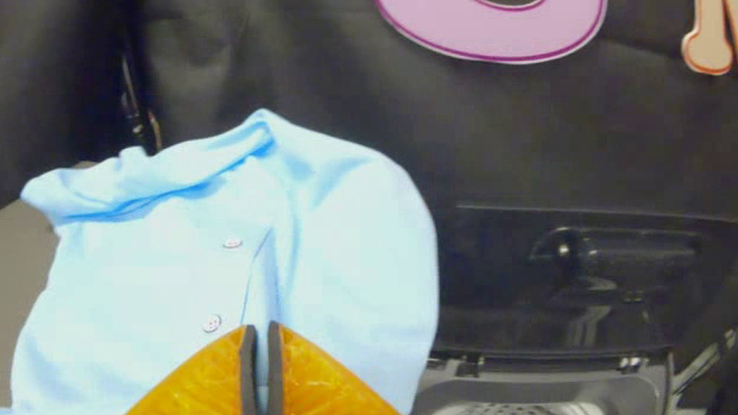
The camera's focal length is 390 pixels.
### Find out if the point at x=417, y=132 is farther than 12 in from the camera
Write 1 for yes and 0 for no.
1

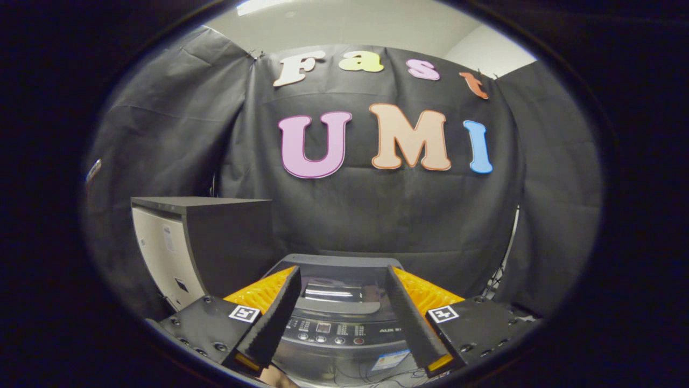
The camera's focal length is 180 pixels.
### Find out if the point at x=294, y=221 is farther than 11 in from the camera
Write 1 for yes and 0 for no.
1

